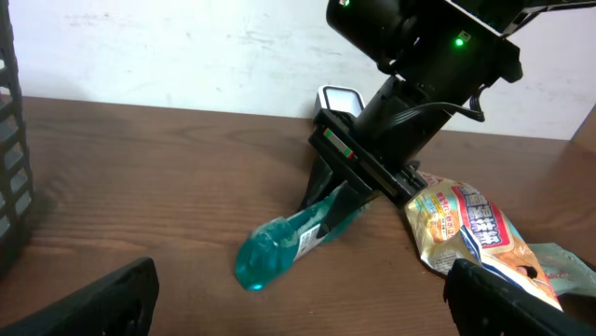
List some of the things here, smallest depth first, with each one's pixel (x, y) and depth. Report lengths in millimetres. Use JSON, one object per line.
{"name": "black plastic basket", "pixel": [16, 176], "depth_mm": 229}
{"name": "colorful snack bag", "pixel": [450, 220], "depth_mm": 353}

